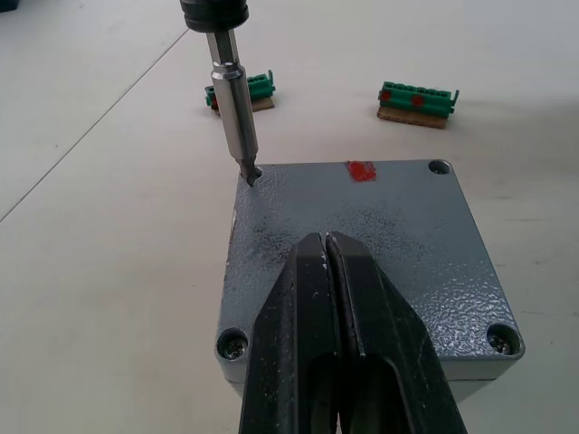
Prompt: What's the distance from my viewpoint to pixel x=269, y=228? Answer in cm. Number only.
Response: 11.1

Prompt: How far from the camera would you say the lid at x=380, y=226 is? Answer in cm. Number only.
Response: 11.0

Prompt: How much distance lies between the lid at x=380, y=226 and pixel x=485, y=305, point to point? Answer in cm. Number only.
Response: 3.6

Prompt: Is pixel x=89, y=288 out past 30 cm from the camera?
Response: nope

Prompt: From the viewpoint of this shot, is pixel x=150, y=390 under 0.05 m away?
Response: nope

